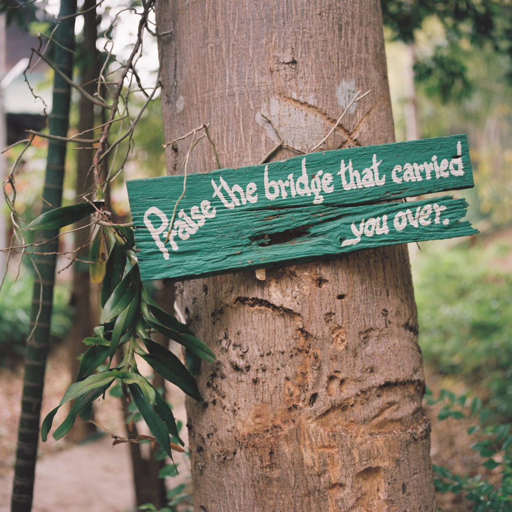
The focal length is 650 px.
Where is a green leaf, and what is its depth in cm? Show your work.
Position in the image: (63, 216)
Opposite edges: (23, 228), (104, 204)
Size in pixels = √((104 - 23)² + (228 - 204)²) = 84 px
Real size ≈ 15.0 cm
Distance = focal length × real size / size in pixels = 650 × 15.0 / 84 = 116.1 cm
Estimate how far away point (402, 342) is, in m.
1.192
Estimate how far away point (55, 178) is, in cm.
143.8
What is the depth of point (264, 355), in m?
1.140
